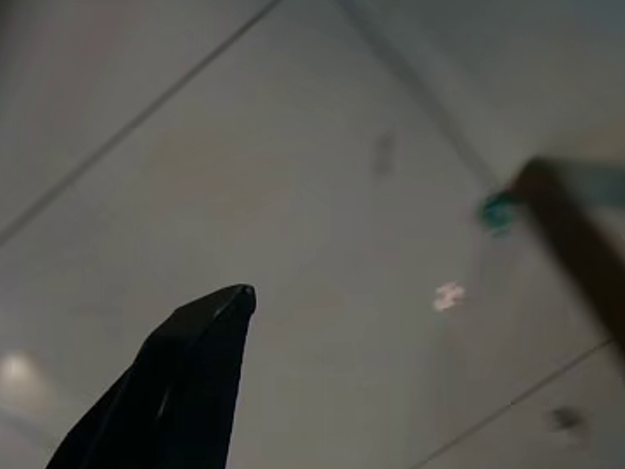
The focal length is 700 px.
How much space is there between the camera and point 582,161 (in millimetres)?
710

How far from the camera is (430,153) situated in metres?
0.69

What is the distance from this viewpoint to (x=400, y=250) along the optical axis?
739 mm

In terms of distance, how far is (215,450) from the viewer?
0.320 feet

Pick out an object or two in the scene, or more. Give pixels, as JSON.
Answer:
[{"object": "wooden leg", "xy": [608, 300]}]

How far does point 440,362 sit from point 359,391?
0.330 ft

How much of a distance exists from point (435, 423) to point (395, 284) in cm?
21.1

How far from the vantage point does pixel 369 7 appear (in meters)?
0.59

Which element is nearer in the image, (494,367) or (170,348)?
(170,348)

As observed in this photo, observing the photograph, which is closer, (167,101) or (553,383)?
(167,101)

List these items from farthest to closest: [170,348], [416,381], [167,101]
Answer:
[416,381] > [167,101] > [170,348]

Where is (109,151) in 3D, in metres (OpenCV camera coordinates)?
(-0.179, -0.075, 0.649)

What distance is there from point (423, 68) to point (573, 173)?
0.21 m

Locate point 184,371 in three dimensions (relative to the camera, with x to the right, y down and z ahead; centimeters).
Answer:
(-1.5, 1.6, 8.8)

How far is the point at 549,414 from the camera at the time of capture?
86.8cm

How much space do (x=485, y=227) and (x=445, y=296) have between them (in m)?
0.09

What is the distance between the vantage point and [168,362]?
0.09 meters

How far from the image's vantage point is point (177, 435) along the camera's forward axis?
8.4 centimetres
